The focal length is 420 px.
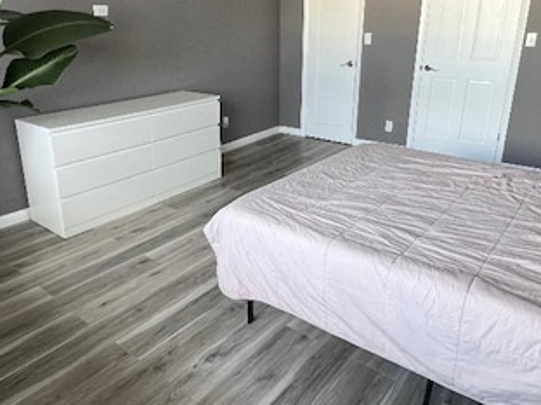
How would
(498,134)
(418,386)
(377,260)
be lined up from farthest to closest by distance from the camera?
(498,134) → (418,386) → (377,260)

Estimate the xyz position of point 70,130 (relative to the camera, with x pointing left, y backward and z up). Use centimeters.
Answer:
(132, -261, 48)

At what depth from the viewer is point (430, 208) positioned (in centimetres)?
198

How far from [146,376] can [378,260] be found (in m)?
1.07

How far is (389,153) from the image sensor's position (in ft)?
8.95

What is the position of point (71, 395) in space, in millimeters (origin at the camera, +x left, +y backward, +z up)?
(796, -1691, -750)

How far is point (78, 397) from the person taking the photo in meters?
1.69

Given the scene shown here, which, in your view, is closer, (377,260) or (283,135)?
(377,260)

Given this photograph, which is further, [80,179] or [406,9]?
[406,9]

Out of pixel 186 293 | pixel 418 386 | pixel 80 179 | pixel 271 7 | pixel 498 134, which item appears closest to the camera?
pixel 418 386

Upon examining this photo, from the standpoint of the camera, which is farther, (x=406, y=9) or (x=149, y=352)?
(x=406, y=9)

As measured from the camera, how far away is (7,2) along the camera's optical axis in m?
2.52

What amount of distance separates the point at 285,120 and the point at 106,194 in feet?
9.63

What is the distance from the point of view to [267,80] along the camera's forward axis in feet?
16.4

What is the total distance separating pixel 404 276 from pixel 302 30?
4046 mm

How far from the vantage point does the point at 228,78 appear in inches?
174

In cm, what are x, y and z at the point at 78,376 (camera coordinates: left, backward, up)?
(81, -178, -71)

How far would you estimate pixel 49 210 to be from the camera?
9.19 feet

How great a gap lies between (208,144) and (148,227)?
1026 millimetres

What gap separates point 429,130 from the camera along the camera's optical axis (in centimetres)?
438

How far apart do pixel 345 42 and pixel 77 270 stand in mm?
3637

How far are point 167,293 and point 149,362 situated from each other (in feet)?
1.62

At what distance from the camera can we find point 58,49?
2.35 meters
